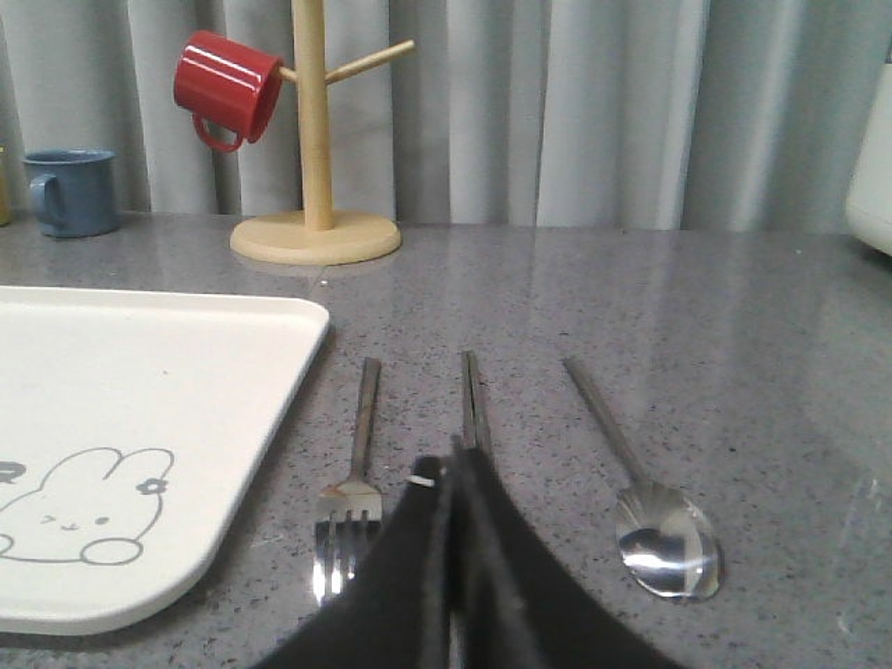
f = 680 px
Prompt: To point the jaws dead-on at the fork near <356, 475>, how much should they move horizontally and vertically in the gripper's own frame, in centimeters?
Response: left 3.9 and down 8.8

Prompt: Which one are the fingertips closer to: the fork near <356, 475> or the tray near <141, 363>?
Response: fork

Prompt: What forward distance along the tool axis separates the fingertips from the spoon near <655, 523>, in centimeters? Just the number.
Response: 12.1

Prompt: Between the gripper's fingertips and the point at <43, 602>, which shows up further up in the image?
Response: the gripper's fingertips

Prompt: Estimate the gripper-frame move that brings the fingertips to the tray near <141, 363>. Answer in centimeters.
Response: left 16.9, down 8.5 and forward 24.6

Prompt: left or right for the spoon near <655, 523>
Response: right

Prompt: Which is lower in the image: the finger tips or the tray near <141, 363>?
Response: the finger tips

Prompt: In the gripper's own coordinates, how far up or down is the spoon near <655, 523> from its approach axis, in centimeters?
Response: down 9.4

